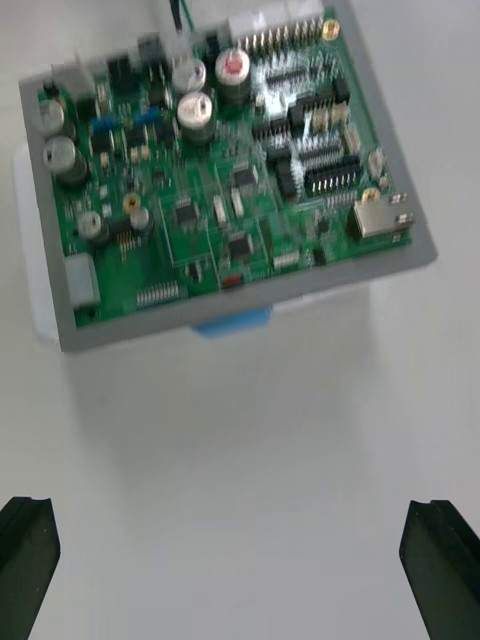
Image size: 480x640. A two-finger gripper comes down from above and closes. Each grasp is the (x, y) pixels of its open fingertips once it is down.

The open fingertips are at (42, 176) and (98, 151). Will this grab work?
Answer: Yes

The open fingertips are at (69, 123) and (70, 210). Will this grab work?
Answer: No

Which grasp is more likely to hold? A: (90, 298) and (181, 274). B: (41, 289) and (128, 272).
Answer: B

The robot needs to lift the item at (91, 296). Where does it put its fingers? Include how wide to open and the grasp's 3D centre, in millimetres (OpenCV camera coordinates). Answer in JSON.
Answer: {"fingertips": [[52, 287], [118, 275]], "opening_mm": 35, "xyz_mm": [-76, -20, 198]}

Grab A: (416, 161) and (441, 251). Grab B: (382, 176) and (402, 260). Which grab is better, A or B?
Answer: B

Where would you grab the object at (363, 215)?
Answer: [[366, 183], [389, 258]]

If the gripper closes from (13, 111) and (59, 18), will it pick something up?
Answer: No

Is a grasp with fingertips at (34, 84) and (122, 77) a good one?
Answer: Yes

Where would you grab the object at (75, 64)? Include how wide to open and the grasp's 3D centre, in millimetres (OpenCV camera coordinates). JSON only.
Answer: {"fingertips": [[51, 129], [106, 38]], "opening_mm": 59, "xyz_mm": [-83, -127, 209]}

